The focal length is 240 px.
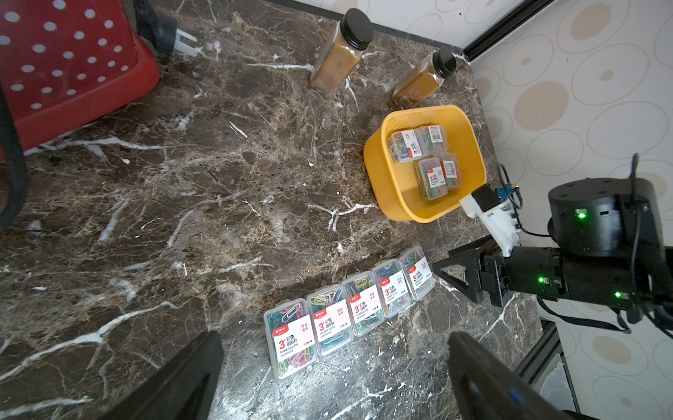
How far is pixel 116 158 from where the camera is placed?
0.772ft

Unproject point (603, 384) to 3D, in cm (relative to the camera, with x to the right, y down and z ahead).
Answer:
(65.4, 39.7, 56.8)

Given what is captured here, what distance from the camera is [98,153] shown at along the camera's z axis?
230 mm

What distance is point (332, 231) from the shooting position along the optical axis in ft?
1.124

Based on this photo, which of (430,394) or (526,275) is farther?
(430,394)

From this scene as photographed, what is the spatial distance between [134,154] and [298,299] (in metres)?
0.229

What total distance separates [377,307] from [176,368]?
292 mm

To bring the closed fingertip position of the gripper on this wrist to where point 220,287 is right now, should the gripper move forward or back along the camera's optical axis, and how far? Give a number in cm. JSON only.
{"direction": "forward", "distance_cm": 16.6}

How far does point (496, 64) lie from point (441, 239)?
0.521m

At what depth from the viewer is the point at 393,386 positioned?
0.351 meters

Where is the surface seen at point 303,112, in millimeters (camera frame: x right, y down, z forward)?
(-45, -137, 352)

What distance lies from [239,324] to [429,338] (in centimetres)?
31.3

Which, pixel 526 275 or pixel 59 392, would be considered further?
pixel 526 275

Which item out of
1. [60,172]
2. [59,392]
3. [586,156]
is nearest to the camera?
[59,392]

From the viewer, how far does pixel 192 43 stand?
0.262m

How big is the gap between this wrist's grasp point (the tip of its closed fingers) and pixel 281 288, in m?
0.214

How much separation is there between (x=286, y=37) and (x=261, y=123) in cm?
14.6

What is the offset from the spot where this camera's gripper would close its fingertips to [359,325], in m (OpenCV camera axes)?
(0.035, 0.093, 0.217)

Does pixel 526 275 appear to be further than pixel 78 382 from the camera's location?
Yes

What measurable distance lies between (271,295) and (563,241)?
332 mm

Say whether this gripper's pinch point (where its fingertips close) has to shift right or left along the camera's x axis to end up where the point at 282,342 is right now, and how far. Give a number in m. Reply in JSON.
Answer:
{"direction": "left", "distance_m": 0.056}

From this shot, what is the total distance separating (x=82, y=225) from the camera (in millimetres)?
215

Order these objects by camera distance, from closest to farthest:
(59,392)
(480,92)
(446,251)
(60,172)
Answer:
(59,392) < (60,172) < (446,251) < (480,92)

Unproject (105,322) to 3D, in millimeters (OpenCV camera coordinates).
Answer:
(-206, 95, 212)

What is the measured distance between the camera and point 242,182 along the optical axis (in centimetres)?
29.2

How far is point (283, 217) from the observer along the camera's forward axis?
31.0cm

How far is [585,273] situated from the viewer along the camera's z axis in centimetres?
24.6
